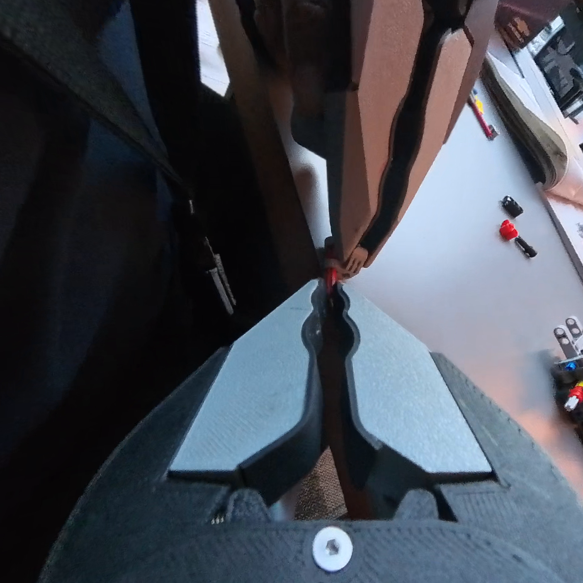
Weighing pixel (532, 217) against pixel (259, 43) for camera distance, the nearer is pixel (259, 43).
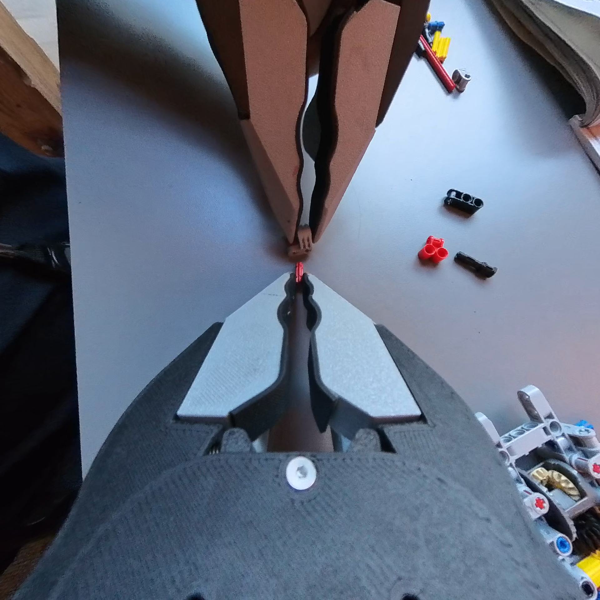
Weighing pixel (166, 477) against pixel (529, 54) for camera distance, the nearer is pixel (166, 477).
